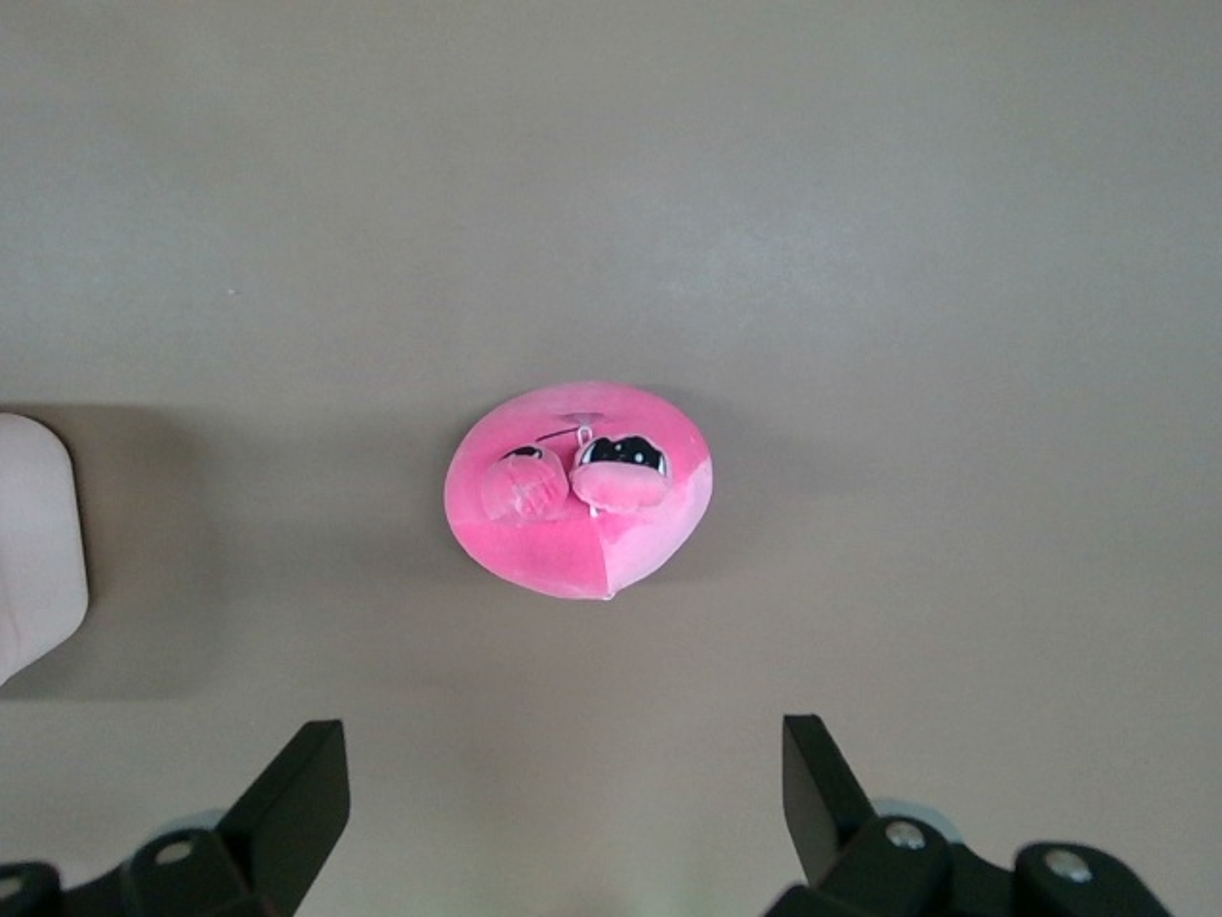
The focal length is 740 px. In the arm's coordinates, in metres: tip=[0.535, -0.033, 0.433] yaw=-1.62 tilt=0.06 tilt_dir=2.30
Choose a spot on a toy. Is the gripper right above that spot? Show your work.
Toy: pixel (579, 486)
Where the gripper would land: (610, 497)
Gap right in the image ≈ -0.017 m
Gap up in the image ≈ 0.005 m
Image right, in the arm's axes = (cos(yaw), sin(yaw)) = (cos(-1.62), sin(-1.62)) = (-0.049, -0.999)
Image up, in the arm's axes = (-sin(yaw), cos(yaw)) = (0.999, -0.049)
Move = gap right × image right + gap up × image up = -0.017 × (-0.049, -0.999) + 0.005 × (0.999, -0.049) = (0.006, 0.017) m
New position = tip + move = (0.535, -0.033) + (0.006, 0.017) = (0.541, -0.016) m
Distance to move = √(0.006² + 0.017²) = 0.018 m
Lined up (within 0.02 m)? 0.018 < 0.02, so yes
